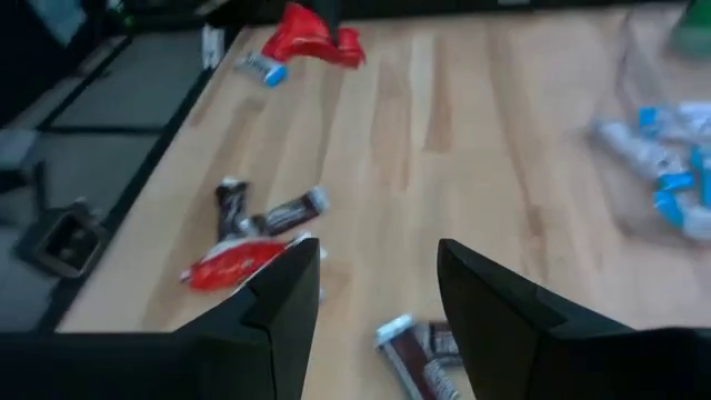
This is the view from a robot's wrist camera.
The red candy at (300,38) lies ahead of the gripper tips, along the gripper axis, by 18.5 centimetres.
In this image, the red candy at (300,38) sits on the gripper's left.
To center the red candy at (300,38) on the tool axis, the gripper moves 4.9 centimetres left and 7.2 centimetres up.
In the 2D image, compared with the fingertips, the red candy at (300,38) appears higher.
